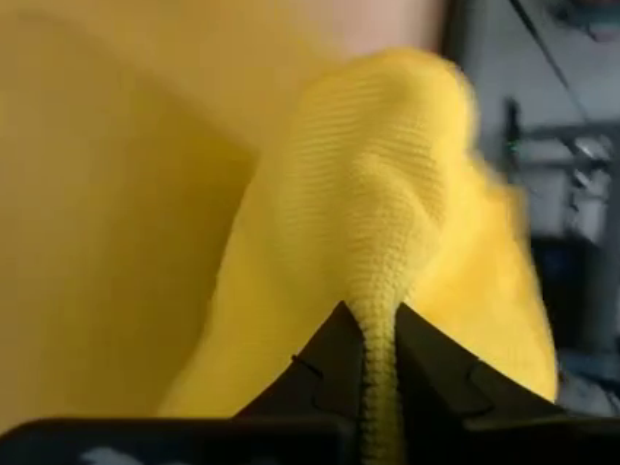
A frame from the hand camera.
### Which one's nearer, pixel [139, 145] or pixel [493, 24]? Answer in a sentence.
In the comparison between pixel [139, 145] and pixel [493, 24], the closer to the camera is pixel [139, 145].

### Which is nearer in depth, pixel [578, 66] or pixel [60, 150]? Answer in a sentence.
In the comparison between pixel [578, 66] and pixel [60, 150], the closer to the camera is pixel [60, 150].

### Has pixel [565, 140] got more than 200 centimeters of space between it and the camera? (Y/N)
Y

### Am I right that pixel [377, 111] is closer to the camera than pixel [94, 375], or not? (Y/N)
Y

